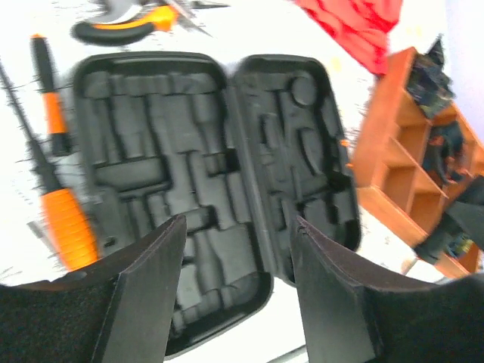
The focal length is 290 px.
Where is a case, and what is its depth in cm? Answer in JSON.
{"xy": [240, 153], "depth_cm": 29.0}
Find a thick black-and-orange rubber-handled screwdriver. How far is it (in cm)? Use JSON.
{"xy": [61, 145], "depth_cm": 22.3}
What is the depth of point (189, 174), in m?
0.266
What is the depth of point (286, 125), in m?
0.342
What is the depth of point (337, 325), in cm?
7.7
